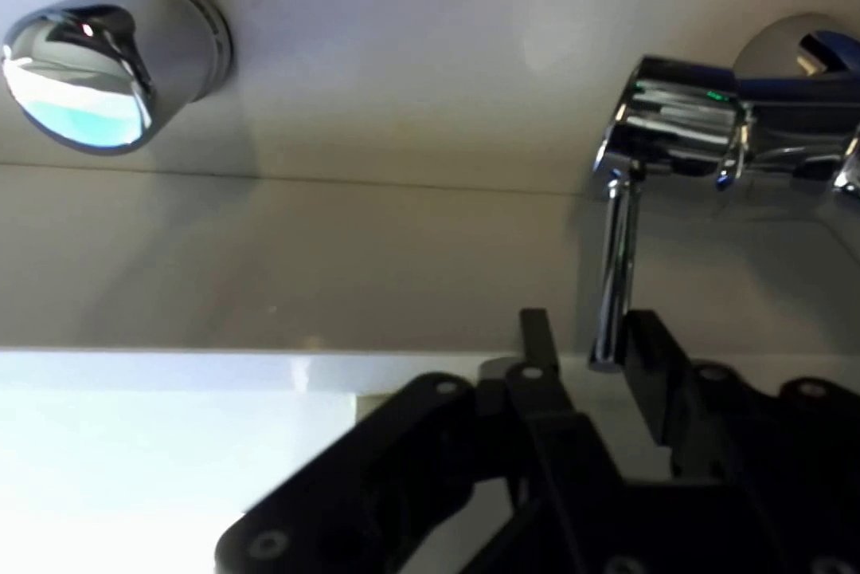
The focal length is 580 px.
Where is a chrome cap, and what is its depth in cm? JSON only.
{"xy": [80, 80], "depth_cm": 16.3}
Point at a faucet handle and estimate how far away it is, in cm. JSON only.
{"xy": [619, 254], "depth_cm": 17.4}
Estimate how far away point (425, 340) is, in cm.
19.1
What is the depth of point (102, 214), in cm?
22.0
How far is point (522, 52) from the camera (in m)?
0.225
